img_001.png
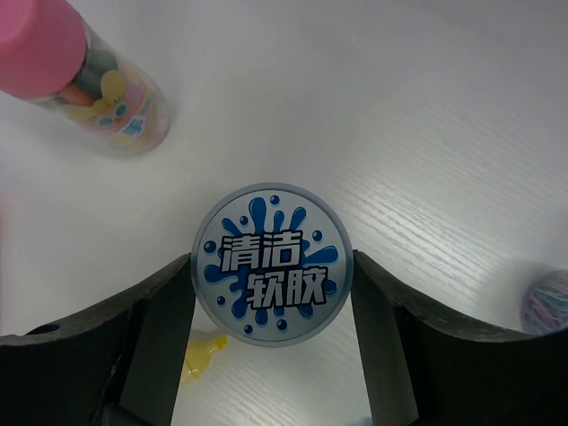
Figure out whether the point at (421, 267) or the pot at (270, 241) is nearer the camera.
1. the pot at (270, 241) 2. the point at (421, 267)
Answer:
1
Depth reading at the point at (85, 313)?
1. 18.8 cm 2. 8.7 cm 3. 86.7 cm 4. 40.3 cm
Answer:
2
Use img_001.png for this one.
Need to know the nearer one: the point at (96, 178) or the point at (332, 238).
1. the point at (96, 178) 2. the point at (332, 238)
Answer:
2
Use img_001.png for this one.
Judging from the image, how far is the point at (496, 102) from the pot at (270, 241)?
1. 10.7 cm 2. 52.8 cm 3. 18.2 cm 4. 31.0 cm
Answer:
3
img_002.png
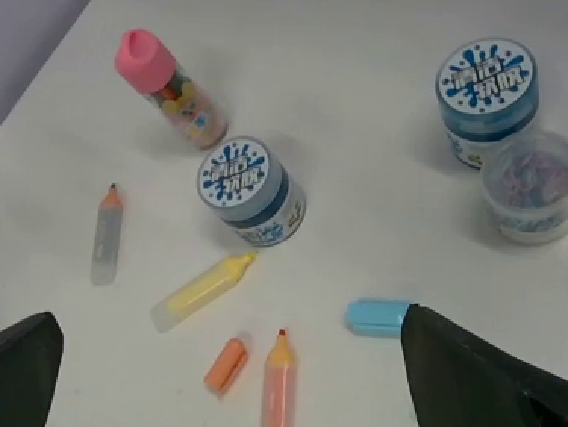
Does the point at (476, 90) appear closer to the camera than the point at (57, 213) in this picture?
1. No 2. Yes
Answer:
2
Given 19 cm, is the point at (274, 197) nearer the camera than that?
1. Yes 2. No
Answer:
2
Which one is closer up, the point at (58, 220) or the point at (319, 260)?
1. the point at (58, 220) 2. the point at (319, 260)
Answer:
2
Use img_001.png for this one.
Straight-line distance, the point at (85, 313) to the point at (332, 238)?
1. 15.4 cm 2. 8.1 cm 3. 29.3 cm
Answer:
2
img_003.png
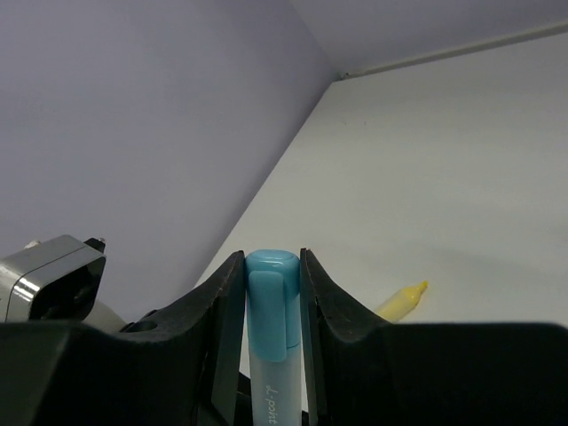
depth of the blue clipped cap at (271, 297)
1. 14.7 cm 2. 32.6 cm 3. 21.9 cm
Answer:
1
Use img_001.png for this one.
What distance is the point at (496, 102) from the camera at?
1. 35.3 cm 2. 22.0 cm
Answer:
2
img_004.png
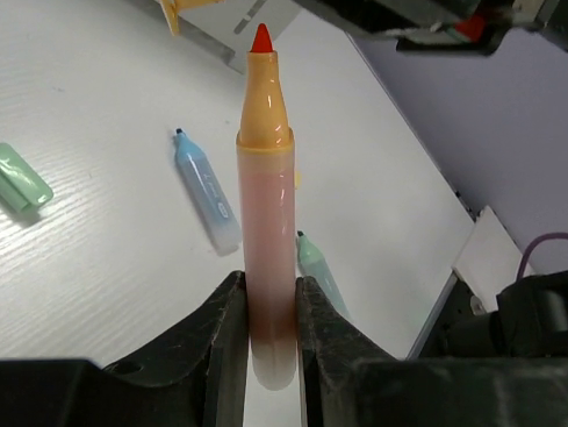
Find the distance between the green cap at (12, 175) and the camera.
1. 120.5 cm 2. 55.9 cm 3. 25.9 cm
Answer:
3
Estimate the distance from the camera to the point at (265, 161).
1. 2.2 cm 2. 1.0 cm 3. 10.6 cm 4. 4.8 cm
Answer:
3
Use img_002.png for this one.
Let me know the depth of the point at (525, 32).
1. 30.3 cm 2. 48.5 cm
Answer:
2
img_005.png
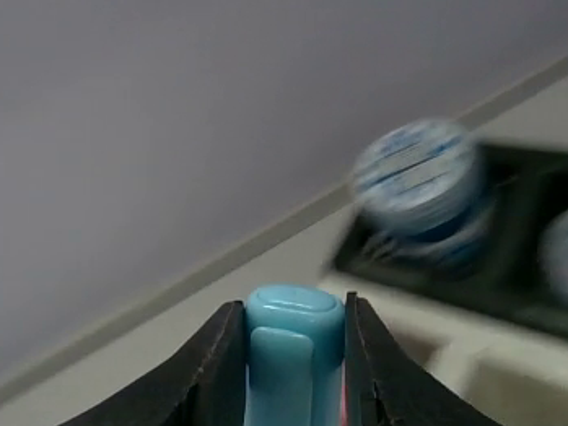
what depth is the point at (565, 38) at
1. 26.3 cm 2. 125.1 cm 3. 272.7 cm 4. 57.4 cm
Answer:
4
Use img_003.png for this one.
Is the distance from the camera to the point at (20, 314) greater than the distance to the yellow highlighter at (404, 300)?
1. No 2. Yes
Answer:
1
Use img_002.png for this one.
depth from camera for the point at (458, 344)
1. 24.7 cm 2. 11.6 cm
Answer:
2
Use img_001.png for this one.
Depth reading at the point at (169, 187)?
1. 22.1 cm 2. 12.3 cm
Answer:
1
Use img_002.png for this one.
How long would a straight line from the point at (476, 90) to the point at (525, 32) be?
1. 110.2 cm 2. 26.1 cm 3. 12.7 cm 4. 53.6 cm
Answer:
3
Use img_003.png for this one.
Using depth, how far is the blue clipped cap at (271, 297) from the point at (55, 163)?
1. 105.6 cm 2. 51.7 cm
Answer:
2
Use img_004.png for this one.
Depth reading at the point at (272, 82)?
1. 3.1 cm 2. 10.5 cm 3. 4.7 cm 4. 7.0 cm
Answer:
2
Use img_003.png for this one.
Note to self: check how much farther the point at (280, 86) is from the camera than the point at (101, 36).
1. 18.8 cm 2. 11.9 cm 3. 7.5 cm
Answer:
1
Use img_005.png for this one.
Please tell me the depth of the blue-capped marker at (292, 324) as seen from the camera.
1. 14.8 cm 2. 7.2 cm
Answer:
1
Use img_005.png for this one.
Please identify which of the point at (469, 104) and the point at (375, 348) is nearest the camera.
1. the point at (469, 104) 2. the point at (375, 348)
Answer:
2
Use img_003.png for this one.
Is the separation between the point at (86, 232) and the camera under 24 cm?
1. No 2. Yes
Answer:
1
